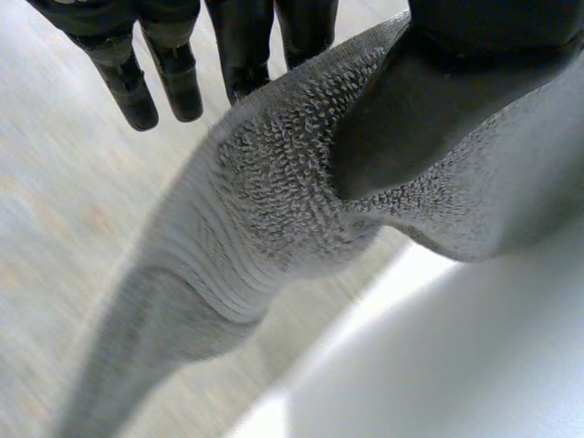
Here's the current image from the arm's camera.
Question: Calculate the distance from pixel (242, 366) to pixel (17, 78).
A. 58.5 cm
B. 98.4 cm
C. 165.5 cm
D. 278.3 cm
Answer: A

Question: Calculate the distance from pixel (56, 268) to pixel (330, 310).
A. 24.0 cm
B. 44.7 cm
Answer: B

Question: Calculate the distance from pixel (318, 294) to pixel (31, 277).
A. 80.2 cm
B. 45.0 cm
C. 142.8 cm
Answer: B

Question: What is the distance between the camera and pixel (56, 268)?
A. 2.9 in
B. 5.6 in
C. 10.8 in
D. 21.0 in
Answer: D

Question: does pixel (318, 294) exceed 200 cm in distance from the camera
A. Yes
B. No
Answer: B

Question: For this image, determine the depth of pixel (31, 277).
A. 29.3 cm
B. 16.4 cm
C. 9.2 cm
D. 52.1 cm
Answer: D

